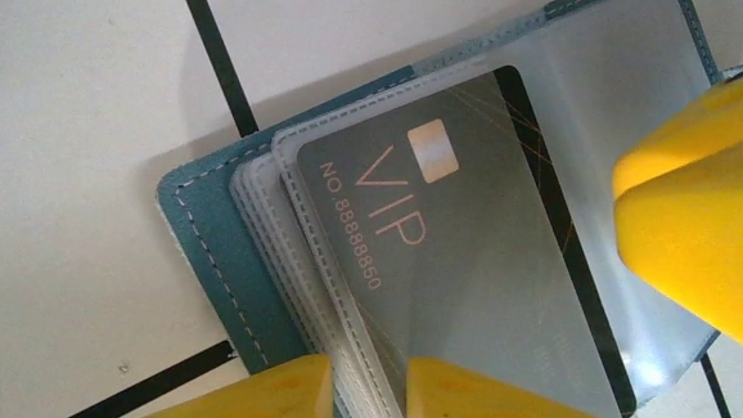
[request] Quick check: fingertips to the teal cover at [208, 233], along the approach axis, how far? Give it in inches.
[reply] 0.3 in
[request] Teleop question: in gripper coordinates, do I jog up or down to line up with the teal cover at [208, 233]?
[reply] Up
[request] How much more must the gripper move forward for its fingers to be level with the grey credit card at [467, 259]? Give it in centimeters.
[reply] 2.0 cm
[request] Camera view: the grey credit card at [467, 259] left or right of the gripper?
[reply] Right
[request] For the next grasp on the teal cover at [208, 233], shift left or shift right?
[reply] Left
